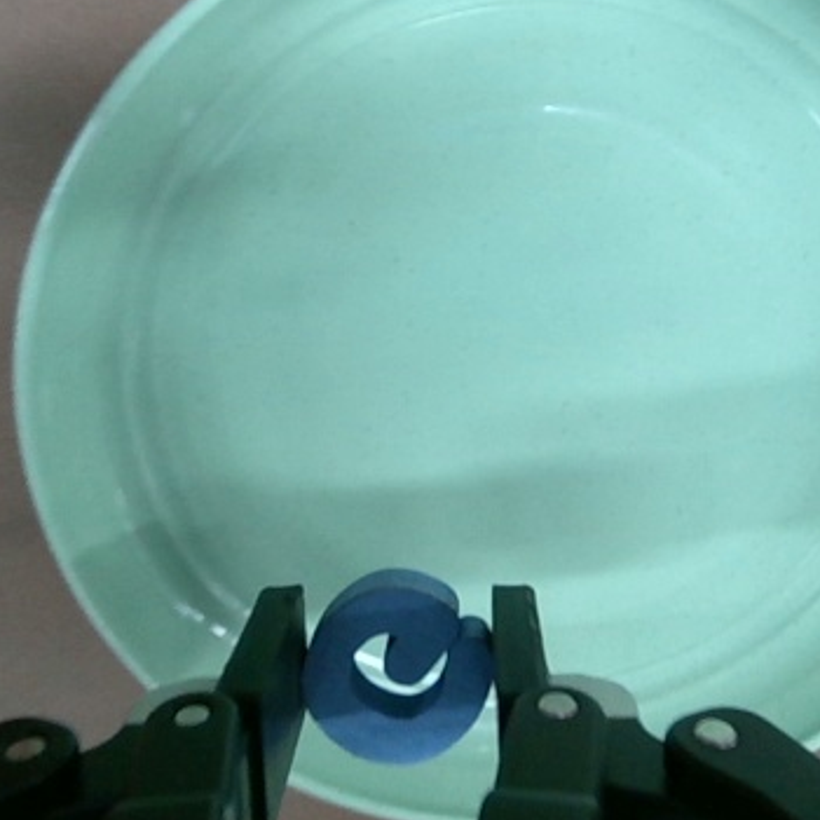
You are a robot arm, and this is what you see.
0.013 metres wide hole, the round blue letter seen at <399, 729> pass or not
No.
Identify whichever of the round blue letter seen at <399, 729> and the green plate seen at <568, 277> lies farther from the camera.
I'd go with the green plate.
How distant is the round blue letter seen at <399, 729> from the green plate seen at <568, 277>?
Looks like 9.0 centimetres.
